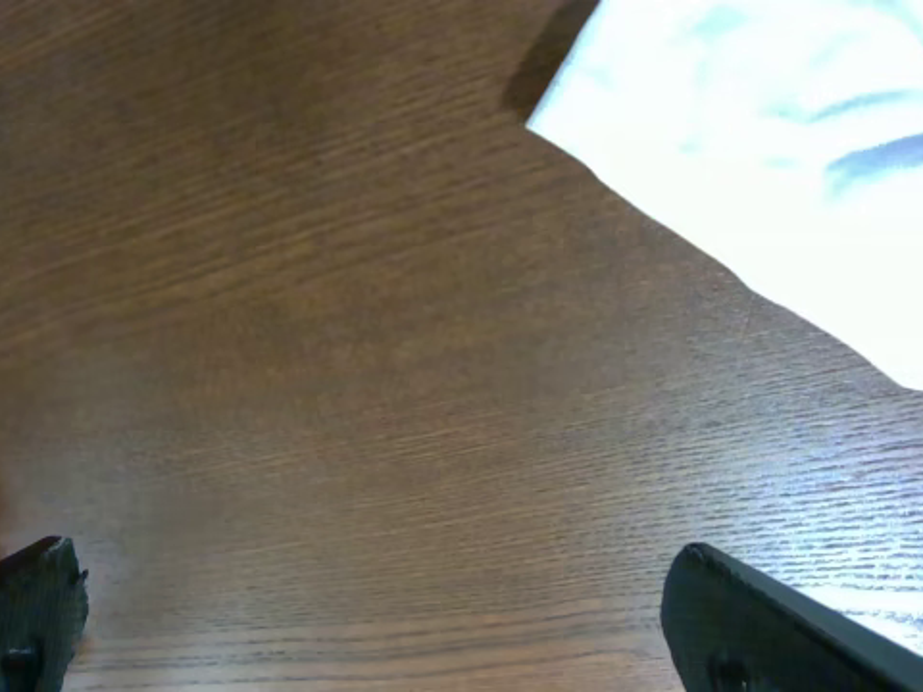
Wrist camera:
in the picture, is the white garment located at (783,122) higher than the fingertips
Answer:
yes
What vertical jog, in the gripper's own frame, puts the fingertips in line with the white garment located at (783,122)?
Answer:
5.6 cm up
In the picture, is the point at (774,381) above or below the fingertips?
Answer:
above
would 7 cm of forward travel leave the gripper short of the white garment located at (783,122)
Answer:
yes
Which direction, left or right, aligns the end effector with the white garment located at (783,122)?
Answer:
right
